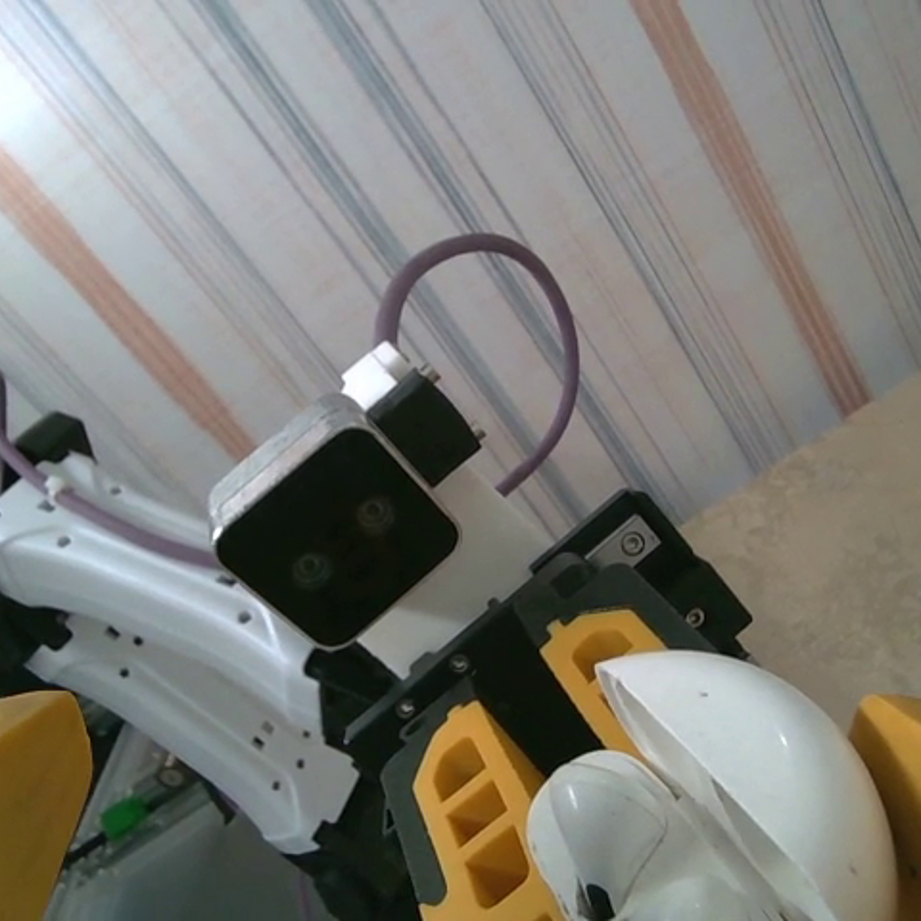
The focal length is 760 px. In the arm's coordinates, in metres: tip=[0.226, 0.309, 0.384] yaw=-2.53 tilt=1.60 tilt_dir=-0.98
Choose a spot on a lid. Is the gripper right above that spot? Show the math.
Lid: at (770, 770)
Going straight down, the gripper lands at: (545, 825)
Gap right in the image ≈ 0.031 m
Gap up in the image ≈ -0.011 m (measured in the arm's xy plane; from this camera angle, the point appears above the landing spot)
Image right, in the arm's axes = (cos(yaw), sin(yaw)) = (cos(-2.53), sin(-2.53)) = (-0.819, -0.574)
Image up, in the arm's axes = (-sin(yaw), cos(yaw)) = (0.574, -0.819)
Move = gap right × image right + gap up × image up = 0.031 × (-0.819, -0.574) + (-0.011) × (0.574, -0.819) = (-0.032, -0.009) m
Goal = tip + move = (0.226, 0.309) + (-0.032, -0.009) = (0.194, 0.300) m
Distance to move = √((-0.032)² + (-0.009)²) = 0.033 m
Lined up (within 0.02 m)? 0.033 ≥ 0.02, so no
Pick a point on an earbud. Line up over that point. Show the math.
Earbud: at (616, 835)
Going straight down, the gripper lands at: (545, 825)
Gap right in the image ≈ 0.010 m
Gap up in the image ≈ -0.005 m
Image right, in the arm's axes = (cos(yaw), sin(yaw)) = (cos(-2.53), sin(-2.53)) = (-0.819, -0.574)
Image up, in the arm's axes = (-sin(yaw), cos(yaw)) = (0.574, -0.819)
Move = gap right × image right + gap up × image up = 0.010 × (-0.819, -0.574) + (-0.005) × (0.574, -0.819) = (-0.011, -0.002) m
Goal = tip + move = (0.226, 0.309) + (-0.011, -0.002) = (0.215, 0.307) m
Distance to move = √((-0.011)² + (-0.002)²) = 0.011 m
Lined up to begin with (within 0.02 m)? 0.011 < 0.02, so yes
